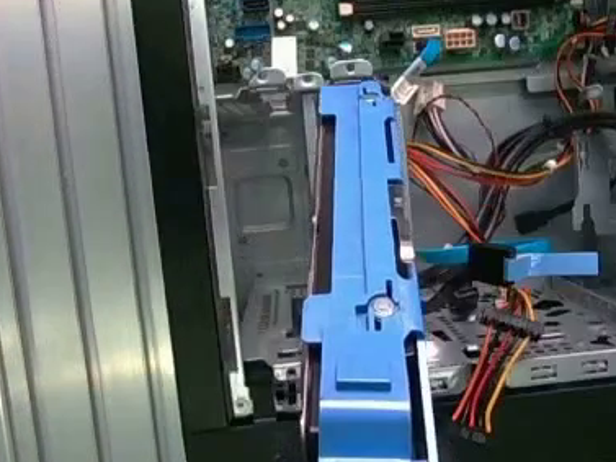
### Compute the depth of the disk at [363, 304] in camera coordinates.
0.142 m.

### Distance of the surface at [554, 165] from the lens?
0.366 m.

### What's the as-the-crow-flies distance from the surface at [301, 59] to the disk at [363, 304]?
0.285 m.

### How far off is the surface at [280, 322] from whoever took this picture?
0.336 m.

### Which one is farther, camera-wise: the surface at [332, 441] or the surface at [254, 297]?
The surface at [254, 297].

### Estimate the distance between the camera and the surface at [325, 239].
0.165 m.

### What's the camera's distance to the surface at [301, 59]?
0.398 m.

